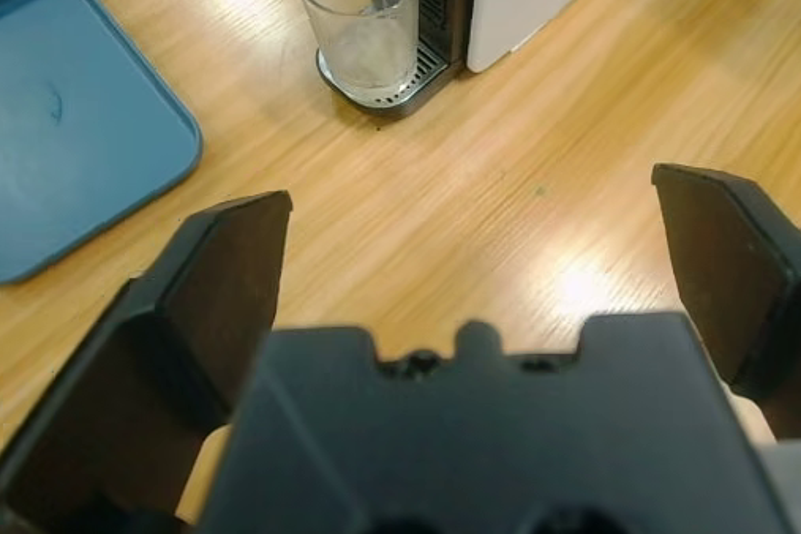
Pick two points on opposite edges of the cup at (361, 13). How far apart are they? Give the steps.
Actual span ≈ 6.5 cm
Edges: (308, 13), (417, 13)
Apparent span = 417 − 308 = 109 px
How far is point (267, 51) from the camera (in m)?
0.377
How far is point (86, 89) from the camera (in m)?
0.348
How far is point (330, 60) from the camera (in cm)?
32.2
